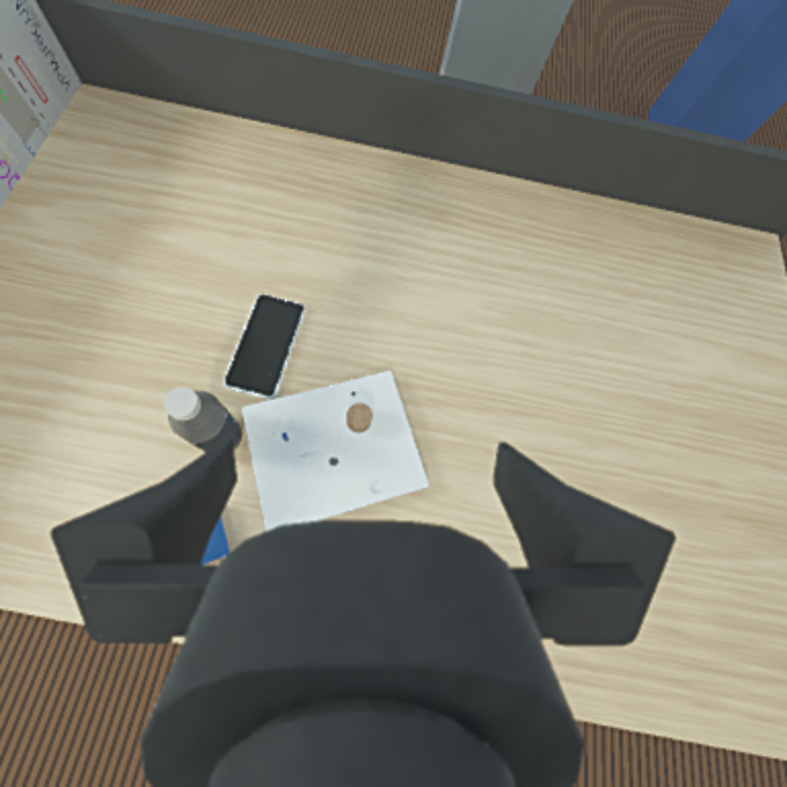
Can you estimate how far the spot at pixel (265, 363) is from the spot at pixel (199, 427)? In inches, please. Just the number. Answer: 6
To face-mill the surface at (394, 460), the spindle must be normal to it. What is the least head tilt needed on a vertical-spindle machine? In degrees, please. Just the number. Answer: 0
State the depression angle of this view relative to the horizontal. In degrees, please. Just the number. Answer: 69
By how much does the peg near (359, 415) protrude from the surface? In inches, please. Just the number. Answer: 1
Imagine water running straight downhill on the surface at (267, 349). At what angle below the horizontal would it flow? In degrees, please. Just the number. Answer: 0
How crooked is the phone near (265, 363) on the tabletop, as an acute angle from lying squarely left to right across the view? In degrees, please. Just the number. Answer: 77
